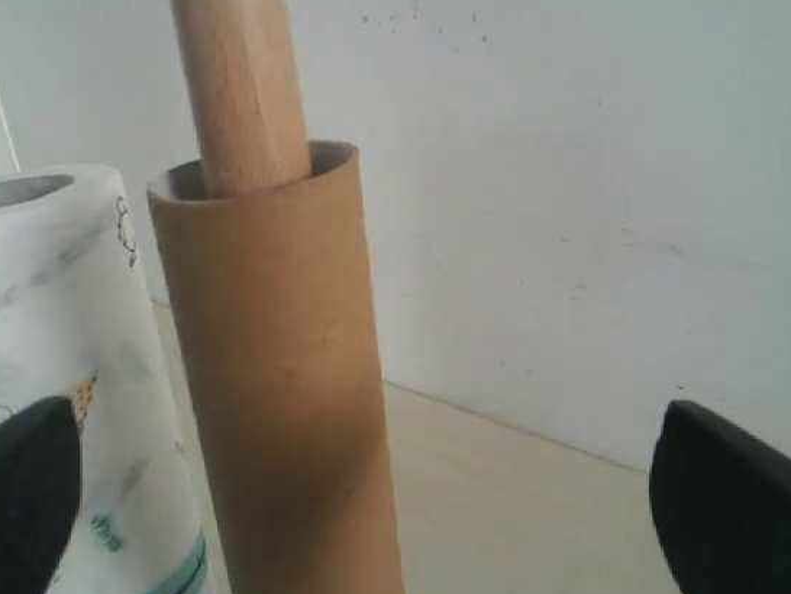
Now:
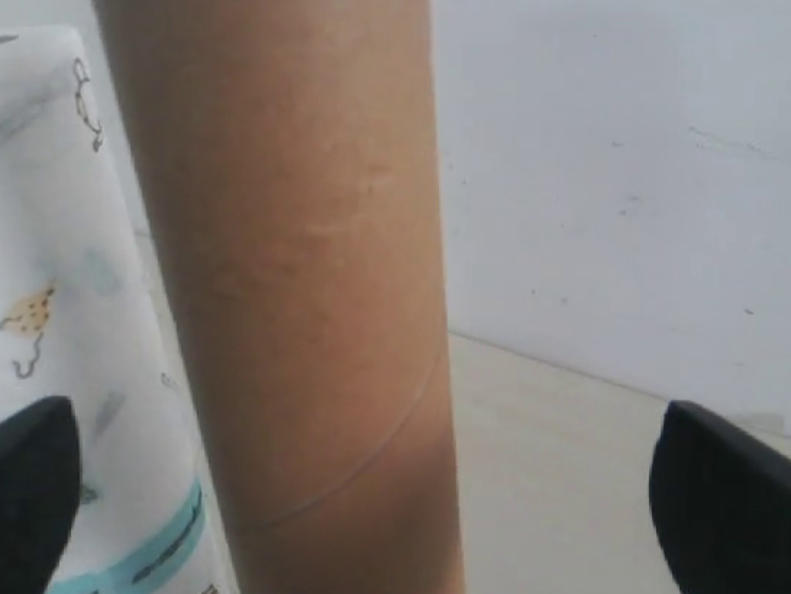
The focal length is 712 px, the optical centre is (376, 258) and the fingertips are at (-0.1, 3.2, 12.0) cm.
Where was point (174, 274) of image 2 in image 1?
[197, 390]
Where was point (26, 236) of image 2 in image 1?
[78, 337]
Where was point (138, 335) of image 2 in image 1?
[158, 411]
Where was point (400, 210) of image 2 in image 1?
[345, 348]
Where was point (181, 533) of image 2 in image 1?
[188, 579]
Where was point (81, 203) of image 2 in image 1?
[119, 308]
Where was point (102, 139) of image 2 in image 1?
[136, 257]
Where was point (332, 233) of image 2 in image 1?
[299, 367]
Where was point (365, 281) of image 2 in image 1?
[323, 395]
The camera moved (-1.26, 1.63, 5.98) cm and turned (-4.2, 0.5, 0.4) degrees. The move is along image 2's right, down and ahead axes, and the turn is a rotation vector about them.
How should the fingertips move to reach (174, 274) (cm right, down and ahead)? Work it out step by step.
In image 1: (197, 390)
Lens distortion: small
Without the rotation = (197, 390) rotated by (4.2, -0.5, -0.4) degrees = (193, 338)
Disparity in y = 338 - 274 = 64 px
Pixels from centre = 338 - 258 = 80 px
Depth = (focal length × move down - pixels from centre × move ahead) / disparity = (712 × 1.63 - 80 × 5.98) / 64 = (1160.56 - 478.4) / 64 = 682.16 / 64 = 10.7 cm
Right of the camera = (x - centre x) × depth / focal length = (174 - 376) × 10.7 / 712 = -3.0 cm
Down from the camera = (y - centre y) × depth / focal length = (274 - 258) × 10.7 / 712 = 0.2 cm
Offset = (right, down, depth) - fingertips = (-3.0, 0.2, 10.7) - (-0.1, 3.2, 12.0) = (-2.9, -3.0, -1.3) cm
Would the fingertips close on that exact spot? no
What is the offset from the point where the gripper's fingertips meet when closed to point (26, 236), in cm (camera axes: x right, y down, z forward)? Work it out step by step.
In image 1: (78, 337)
Lens distortion: small
Without the rotation = (78, 337) rotated by (4.2, -0.5, -0.4) degrees = (73, 287)
Disparity in y = 287 - 236 = 51 px
Pixels from centre = 287 - 258 = 29 px
Depth = (focal length × move down - pixels from centre × move ahead) / disparity = (712 × 1.63 - 29 × 5.98) / 51 = (1160.56 - 173.42) / 51 = 987.14 / 51 = 19.4 cm
Right of the camera = (x - centre x) × depth / focal length = (26 - 376) × 19.4 / 712 = -9.5 cm
Down from the camera = (y - centre y) × depth / focal length = (236 - 258) × 19.4 / 712 = -0.6 cm
Offset = (right, down, depth) - fingertips = (-9.5, -0.6, 19.4) - (-0.1, 3.2, 12.0) = (-9.4, -3.8, 7.4) cm
Would the fingertips close on that exact spot? no
